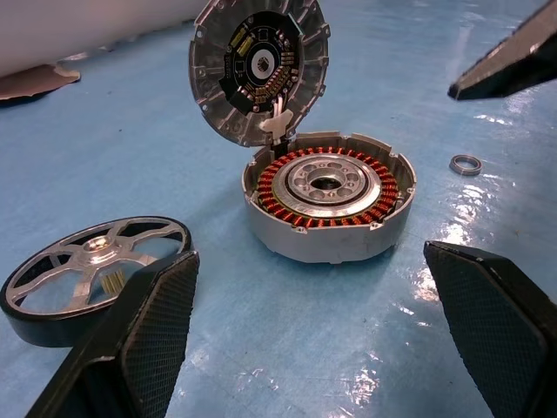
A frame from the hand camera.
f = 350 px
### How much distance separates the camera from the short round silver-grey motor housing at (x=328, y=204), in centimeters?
17.6 centimeters.

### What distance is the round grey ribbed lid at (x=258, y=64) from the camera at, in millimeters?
188 millimeters.

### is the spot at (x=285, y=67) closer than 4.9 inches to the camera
No.

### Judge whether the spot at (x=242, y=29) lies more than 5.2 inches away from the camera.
Yes.

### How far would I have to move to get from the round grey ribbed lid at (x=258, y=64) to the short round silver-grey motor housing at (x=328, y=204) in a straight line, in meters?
0.086 meters.

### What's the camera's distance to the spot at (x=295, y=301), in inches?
6.8 inches.

